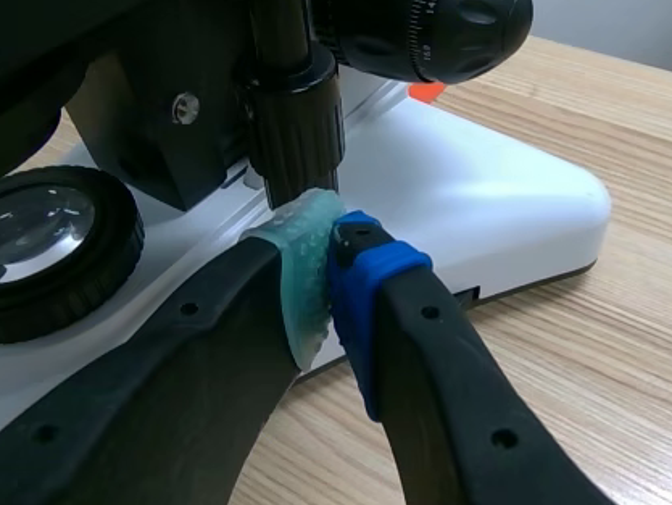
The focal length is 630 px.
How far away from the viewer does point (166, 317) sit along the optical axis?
9.2cm

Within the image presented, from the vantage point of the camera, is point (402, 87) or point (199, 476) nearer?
point (199, 476)

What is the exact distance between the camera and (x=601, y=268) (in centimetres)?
27.5

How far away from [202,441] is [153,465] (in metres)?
0.013

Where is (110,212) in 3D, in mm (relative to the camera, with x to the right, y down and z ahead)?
(-70, -13, 202)

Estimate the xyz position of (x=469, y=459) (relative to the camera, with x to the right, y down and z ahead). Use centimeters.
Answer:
(1.4, 2.1, 6.5)

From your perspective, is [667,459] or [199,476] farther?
[667,459]

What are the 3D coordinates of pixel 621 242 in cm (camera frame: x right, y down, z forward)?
(13.3, -0.4, 28.4)

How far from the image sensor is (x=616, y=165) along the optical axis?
1.058ft

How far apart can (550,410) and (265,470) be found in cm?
10.6

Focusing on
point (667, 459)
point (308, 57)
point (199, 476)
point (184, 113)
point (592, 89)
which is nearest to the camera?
point (199, 476)

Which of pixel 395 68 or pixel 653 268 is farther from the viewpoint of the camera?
pixel 653 268

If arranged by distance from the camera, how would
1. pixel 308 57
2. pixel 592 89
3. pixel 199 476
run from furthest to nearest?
pixel 592 89, pixel 308 57, pixel 199 476

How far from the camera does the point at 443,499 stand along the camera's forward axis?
70 millimetres

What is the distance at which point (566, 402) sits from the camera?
233mm

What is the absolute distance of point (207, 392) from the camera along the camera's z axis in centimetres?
9.1

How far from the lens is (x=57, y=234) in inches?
7.70

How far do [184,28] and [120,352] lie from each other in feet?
0.362

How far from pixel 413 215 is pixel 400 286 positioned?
134 mm

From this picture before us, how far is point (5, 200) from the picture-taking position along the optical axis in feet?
0.678

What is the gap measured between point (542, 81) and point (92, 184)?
283 mm

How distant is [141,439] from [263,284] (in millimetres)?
37

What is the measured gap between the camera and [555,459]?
0.212ft
